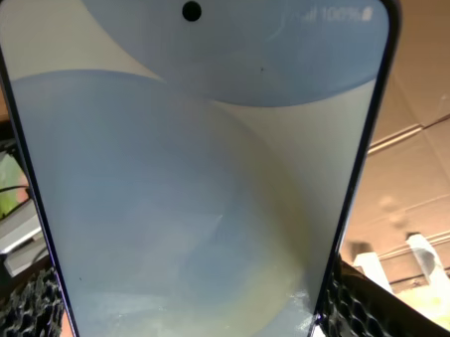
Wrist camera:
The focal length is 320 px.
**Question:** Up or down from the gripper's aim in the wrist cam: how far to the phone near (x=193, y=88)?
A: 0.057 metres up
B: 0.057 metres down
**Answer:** A

